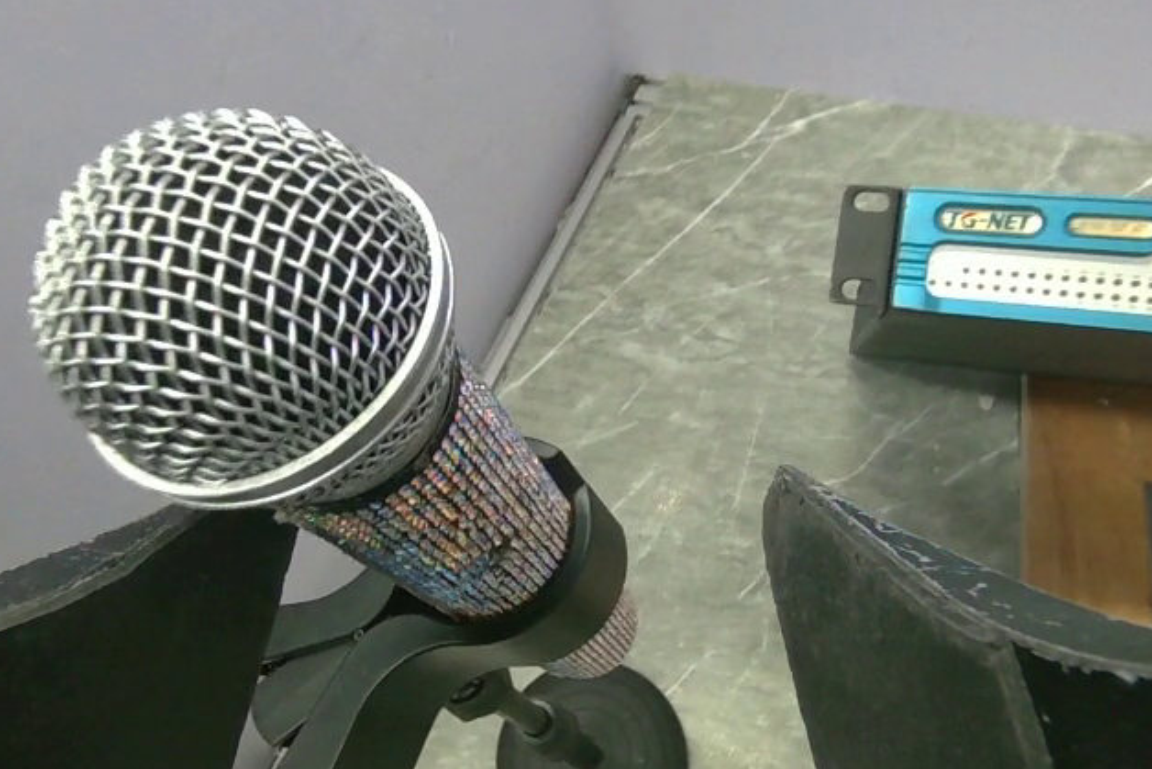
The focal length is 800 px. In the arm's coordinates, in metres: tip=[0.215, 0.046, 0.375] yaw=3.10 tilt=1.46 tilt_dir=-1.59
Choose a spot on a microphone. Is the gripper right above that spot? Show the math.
Microphone: pixel (248, 296)
Going straight down, the gripper lands at: (530, 475)
Offset right in the picture ≈ -0.019 m
Offset up in the picture ≈ -0.009 m (as if seen from straight overhead; perspective puts the point's pixel above the landing spot)
Picture right, in the arm's axes = (cos(yaw), sin(yaw)) = (cos(3.10), sin(3.10)) = (-0.999, 0.042)
Picture up, in the arm's axes = (-sin(yaw), cos(yaw)) = (-0.042, -0.999)
Move = offset right * picture right + offset up * picture up = -0.019 * (-0.999, 0.042) + (-0.009) * (-0.042, -0.999) = (0.019, 0.008) m
Goal = tip + move = (0.215, 0.046) + (0.019, 0.008) = (0.234, 0.054) m
Distance to move = sqrt(0.019^2 + 0.008^2) = 0.021 m
Lined up (within 0.02 m)? 0.021 >= 0.02, so no
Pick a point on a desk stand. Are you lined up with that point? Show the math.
Desk stand: pixel (604, 746)
Going straight down, the gripper lands at: (530, 475)
Offset right in the picture ≈ -0.026 m (as if seen from straight overhead; perspective puts the point's pixel right of the landing spot)
Offset up in the picture ≈ 0.002 m
Picture right, in the arm's axes = (cos(yaw), sin(yaw)) = (cos(3.10), sin(3.10)) = (-0.999, 0.042)
Picture up, in the arm's axes = (-sin(yaw), cos(yaw)) = (-0.042, -0.999)
Move = offset right * picture right + offset up * picture up = -0.026 * (-0.999, 0.042) + 0.002 * (-0.042, -0.999) = (0.026, -0.003) m
Goal = tip + move = (0.215, 0.046) + (0.026, -0.003) = (0.241, 0.043) m
Distance to move = sqrt(0.026^2 + (-0.003)^2) = 0.026 m
Lined up (within 0.02 m)? 0.026 >= 0.02, so no
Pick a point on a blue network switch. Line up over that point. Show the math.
Blue network switch: pixel (1110, 296)
Going straight down, the gripper lands at: (530, 475)
Offset right in the picture ≈ 0.173 m
Offset up in the picture ≈ 0.099 m
Picture right, in the arm's axes = (cos(yaw), sin(yaw)) = (cos(3.10), sin(3.10)) = (-0.999, 0.042)
Picture up, in the arm's axes = (-sin(yaw), cos(yaw)) = (-0.042, -0.999)
Move = offset right * picture right + offset up * picture up = 0.173 * (-0.999, 0.042) + 0.099 * (-0.042, -0.999) = (-0.177, -0.092) m
Goal = tip + move = (0.215, 0.046) + (-0.177, -0.092) = (0.038, -0.046) m
Distance to move = sqrt((-0.177)^2 + (-0.092)^2) = 0.199 m
Lined up already (within 0.02 m)? 0.199 >= 0.02, so no
